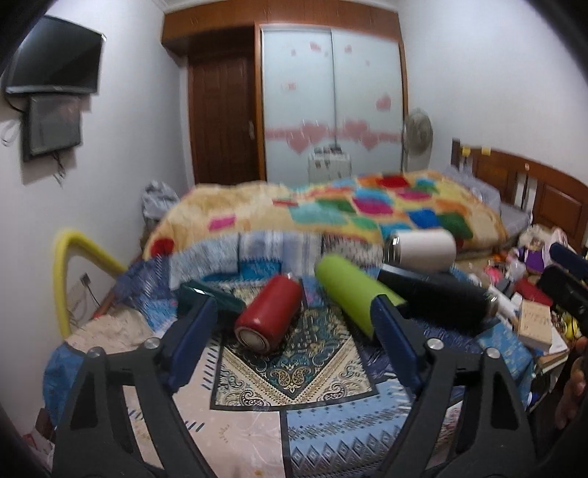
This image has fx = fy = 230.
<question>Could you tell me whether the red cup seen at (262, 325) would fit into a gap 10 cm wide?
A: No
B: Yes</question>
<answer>B</answer>
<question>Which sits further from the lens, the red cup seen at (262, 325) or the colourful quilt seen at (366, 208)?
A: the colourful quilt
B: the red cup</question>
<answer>A</answer>
